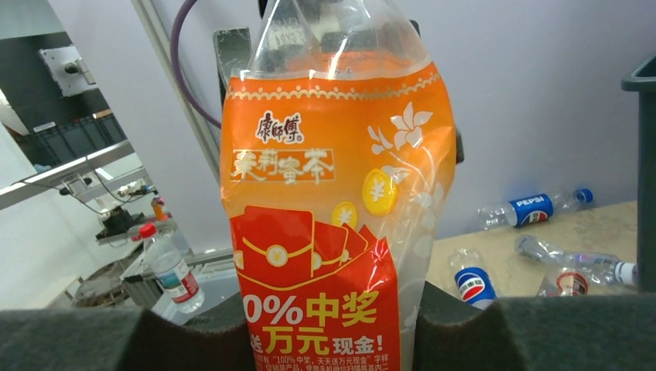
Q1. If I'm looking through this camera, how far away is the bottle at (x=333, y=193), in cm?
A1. about 8.3 cm

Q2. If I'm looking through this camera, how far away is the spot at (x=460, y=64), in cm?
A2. about 61.9 cm

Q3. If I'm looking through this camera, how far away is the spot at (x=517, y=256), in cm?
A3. about 65.3 cm

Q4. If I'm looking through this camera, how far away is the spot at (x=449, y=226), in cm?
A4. about 75.1 cm

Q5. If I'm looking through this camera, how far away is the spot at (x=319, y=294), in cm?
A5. about 8.1 cm

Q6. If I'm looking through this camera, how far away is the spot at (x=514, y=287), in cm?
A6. about 58.8 cm

